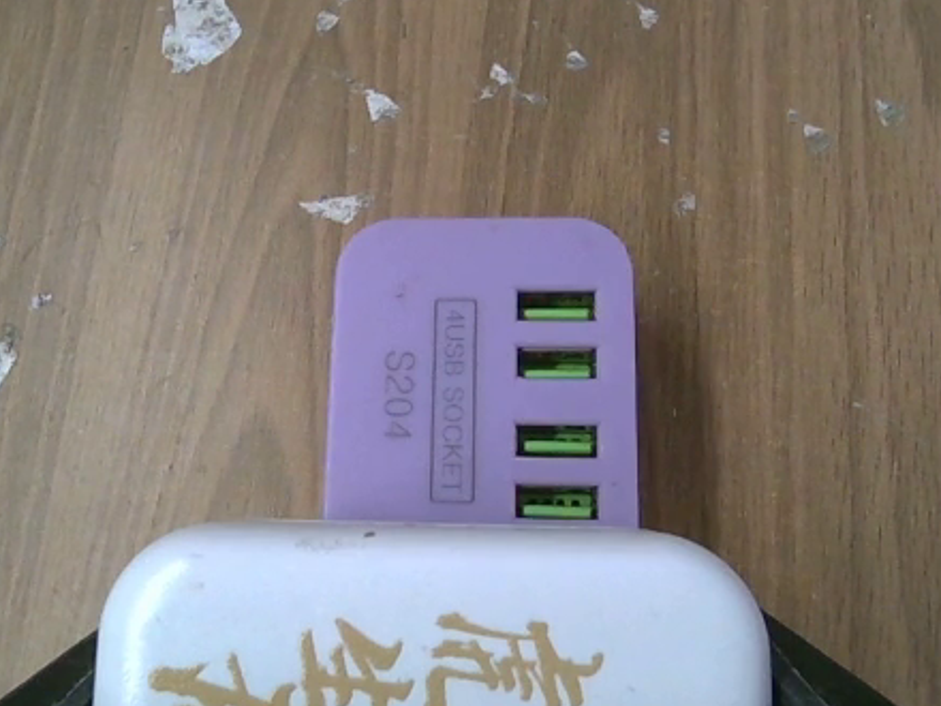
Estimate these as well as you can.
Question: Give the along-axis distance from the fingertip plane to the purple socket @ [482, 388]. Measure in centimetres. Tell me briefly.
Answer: The gripper's remaining advance to be level with the purple socket @ [482, 388] is 4.7 centimetres.

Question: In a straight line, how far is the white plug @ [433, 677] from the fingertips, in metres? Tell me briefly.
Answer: The white plug @ [433, 677] sits 0.030 metres from the gripper's fingertips.

